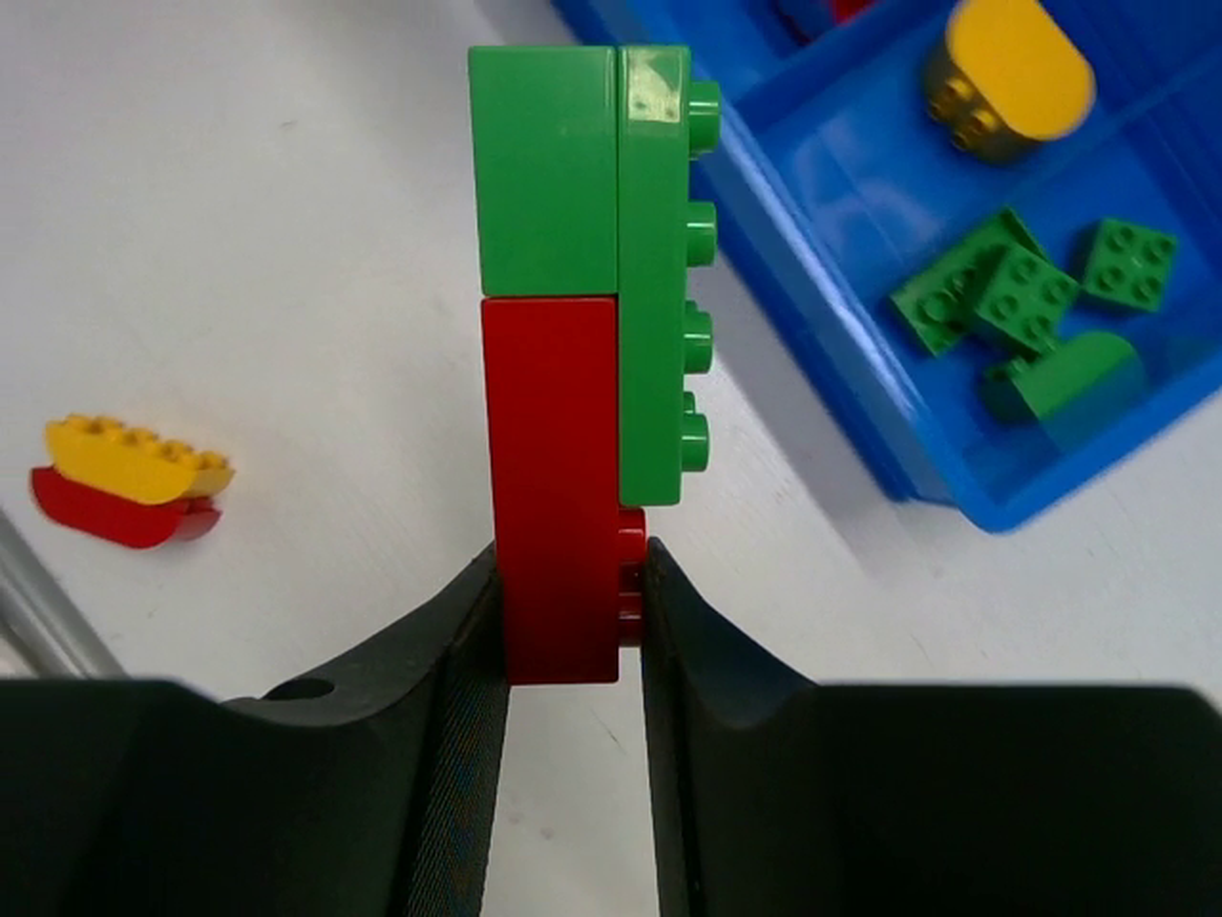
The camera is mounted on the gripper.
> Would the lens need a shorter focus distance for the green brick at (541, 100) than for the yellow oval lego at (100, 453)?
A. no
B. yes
B
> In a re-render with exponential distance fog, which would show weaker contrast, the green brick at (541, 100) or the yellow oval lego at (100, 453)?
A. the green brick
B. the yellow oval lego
B
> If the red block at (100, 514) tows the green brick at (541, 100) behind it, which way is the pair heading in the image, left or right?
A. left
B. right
A
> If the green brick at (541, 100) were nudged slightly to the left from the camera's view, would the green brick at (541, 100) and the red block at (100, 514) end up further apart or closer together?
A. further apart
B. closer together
B
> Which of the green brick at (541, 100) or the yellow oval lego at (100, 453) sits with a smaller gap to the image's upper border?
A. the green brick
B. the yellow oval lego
A
